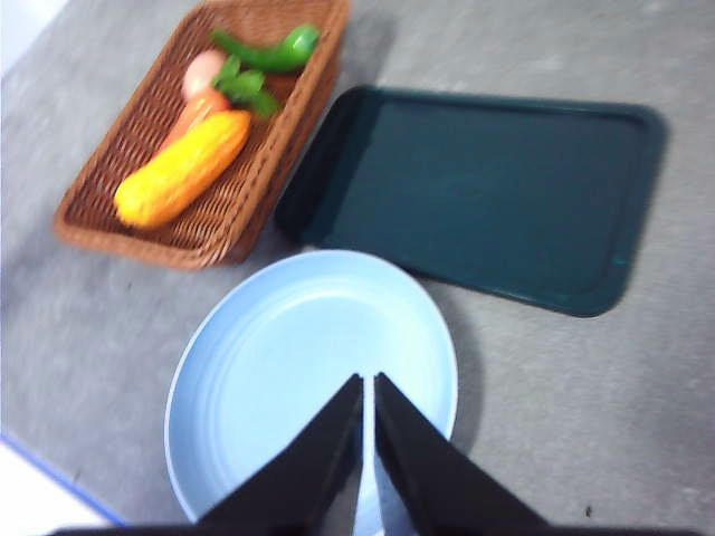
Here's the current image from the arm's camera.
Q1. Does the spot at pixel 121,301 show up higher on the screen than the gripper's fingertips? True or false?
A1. True

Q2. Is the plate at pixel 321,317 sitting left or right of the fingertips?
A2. Left

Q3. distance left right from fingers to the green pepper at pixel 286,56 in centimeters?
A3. Left: 6.8 cm

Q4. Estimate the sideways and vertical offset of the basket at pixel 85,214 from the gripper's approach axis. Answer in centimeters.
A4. Left: 24.1 cm; down: 4.4 cm

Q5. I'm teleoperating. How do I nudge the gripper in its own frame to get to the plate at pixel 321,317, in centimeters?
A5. Left: 3.3 cm; down: 9.3 cm; forward: 21.9 cm

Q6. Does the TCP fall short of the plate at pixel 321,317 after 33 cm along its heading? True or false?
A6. False

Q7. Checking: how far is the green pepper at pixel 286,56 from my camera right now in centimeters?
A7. ~43.2 cm

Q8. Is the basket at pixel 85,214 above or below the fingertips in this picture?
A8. Above

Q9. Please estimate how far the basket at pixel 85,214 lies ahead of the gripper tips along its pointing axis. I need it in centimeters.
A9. ~31.7 cm

